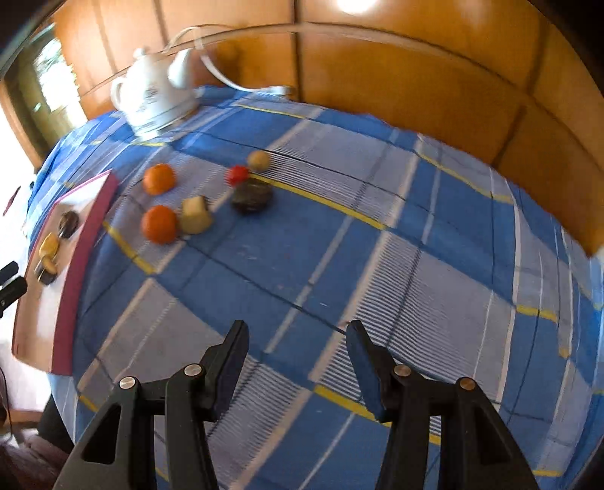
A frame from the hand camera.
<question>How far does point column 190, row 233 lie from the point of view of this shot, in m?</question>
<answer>Approximately 0.206 m.</answer>
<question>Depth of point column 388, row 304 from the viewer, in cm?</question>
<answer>Approximately 17.2 cm.</answer>
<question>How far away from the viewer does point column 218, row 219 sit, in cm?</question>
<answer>Approximately 22.1 cm.</answer>
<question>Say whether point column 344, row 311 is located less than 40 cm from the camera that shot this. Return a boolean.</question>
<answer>True</answer>
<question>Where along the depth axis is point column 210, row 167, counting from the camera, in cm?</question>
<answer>Approximately 26.0 cm.</answer>
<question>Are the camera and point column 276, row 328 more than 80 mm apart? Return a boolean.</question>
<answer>True</answer>
